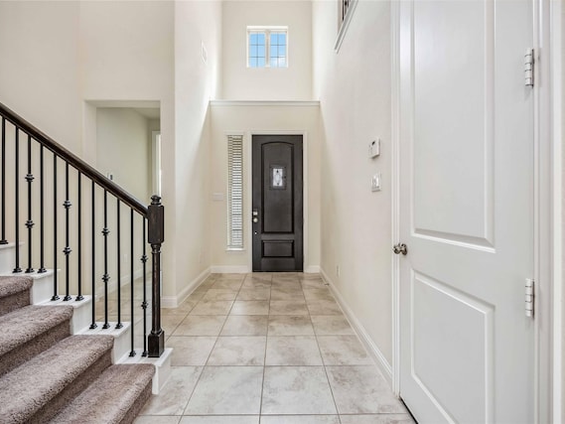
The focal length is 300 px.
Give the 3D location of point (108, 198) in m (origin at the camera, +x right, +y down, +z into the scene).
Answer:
(-2.06, -0.16, 3.50)

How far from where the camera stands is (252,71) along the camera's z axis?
6.08 m

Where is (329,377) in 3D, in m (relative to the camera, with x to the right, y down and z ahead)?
(0.30, 1.06, 1.91)

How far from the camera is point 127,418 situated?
1.43 m

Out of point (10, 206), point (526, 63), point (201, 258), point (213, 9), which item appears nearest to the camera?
point (526, 63)

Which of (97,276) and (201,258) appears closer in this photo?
(97,276)

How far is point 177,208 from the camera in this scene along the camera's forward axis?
3296mm

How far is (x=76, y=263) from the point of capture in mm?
3106

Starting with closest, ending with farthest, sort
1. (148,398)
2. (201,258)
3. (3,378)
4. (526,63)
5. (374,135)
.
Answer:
1. (526,63)
2. (3,378)
3. (148,398)
4. (374,135)
5. (201,258)

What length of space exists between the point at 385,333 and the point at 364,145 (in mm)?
1359

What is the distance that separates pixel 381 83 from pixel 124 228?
3.63 metres

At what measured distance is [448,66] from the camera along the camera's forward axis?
1.19 metres

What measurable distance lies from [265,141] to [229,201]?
1.14 metres

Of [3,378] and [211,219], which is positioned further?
[211,219]

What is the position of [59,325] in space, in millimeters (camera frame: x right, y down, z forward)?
(-1225, 620, 1611)

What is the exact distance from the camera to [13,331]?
1356 mm

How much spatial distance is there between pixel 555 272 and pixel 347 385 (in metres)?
1.43

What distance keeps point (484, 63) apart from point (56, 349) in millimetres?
2273

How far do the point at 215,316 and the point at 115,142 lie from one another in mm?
2535

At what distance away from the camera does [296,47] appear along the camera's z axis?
6.05 metres

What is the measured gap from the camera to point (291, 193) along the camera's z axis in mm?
4897

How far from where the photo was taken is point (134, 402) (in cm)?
149

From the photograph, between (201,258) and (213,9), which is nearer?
(201,258)
